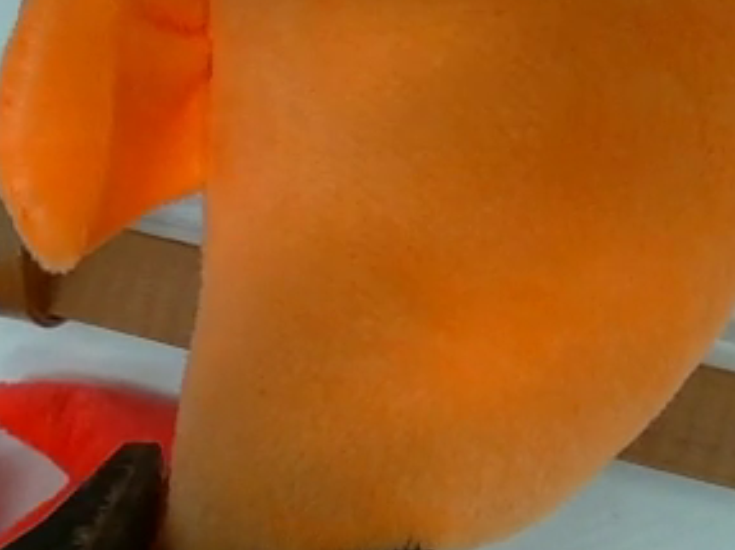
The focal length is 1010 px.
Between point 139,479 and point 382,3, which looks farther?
point 139,479

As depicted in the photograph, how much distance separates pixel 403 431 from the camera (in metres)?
0.101

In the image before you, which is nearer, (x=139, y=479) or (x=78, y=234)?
(x=78, y=234)

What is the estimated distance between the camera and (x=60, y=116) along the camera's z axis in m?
0.097

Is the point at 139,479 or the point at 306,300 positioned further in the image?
the point at 139,479

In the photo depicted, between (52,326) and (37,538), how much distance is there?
101 mm

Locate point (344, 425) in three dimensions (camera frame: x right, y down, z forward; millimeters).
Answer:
(-2, 15, 100)

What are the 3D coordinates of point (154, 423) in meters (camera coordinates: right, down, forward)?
(-0.043, 0.030, 0.200)

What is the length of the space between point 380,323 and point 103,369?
0.127m

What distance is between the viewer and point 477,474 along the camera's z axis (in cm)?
10.5

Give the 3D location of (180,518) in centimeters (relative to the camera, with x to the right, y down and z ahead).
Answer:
(-2.0, 2.6, 10.6)

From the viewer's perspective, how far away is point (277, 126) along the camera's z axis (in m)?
0.098

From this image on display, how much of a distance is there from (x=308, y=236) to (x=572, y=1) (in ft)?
0.108

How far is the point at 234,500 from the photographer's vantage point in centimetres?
10.2

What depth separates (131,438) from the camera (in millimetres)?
196

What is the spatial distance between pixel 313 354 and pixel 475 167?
2.4 centimetres

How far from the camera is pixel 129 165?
0.102 meters

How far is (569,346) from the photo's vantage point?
0.106 m

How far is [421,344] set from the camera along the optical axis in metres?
0.101
